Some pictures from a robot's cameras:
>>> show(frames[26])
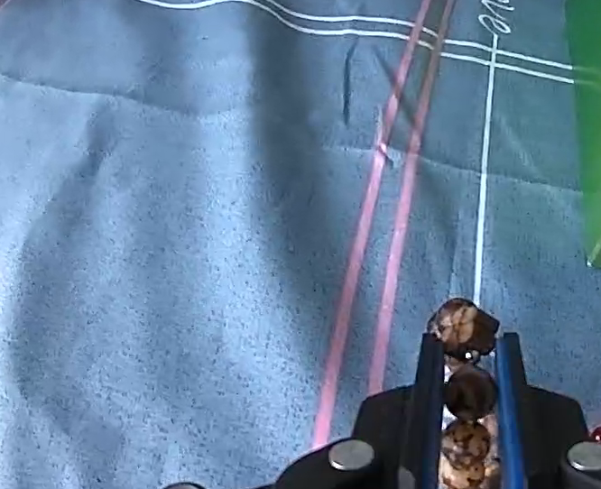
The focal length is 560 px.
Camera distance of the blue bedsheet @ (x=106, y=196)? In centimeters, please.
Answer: Roughly 23.8 centimeters.
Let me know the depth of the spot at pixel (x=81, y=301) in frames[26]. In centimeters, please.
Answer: Roughly 20.7 centimeters.
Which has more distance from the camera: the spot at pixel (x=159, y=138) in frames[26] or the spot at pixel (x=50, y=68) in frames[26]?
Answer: The spot at pixel (x=50, y=68) in frames[26].
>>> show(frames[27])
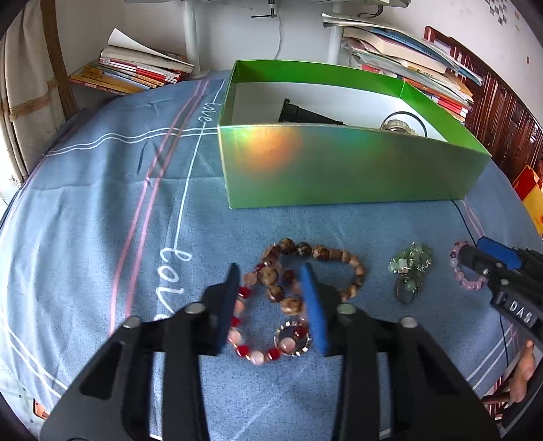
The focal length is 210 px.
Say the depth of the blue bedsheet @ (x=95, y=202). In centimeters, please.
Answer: Roughly 16.8 centimeters.
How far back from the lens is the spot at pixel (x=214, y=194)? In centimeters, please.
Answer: Roughly 18.1 centimeters.
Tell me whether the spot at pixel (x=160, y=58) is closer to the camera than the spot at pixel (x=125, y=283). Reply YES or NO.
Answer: NO.
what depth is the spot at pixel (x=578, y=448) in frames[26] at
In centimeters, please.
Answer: Roughly 7.2 centimeters.
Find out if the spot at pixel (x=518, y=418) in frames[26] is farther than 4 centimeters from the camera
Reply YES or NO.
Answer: YES.
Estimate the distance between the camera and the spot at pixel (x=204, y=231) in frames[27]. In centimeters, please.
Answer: Roughly 15.7 centimeters.
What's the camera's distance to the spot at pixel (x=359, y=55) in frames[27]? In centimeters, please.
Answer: Roughly 28.8 centimeters.
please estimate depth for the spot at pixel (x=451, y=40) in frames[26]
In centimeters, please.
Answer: Roughly 28.7 centimeters.
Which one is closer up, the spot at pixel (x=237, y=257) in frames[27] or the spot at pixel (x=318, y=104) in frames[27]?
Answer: The spot at pixel (x=237, y=257) in frames[27].
